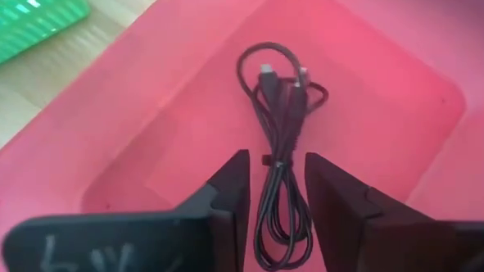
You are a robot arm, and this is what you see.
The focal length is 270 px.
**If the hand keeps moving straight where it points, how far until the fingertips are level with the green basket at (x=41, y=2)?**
74 millimetres.

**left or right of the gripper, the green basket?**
Left.

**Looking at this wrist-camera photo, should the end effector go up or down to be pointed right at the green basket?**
Up.

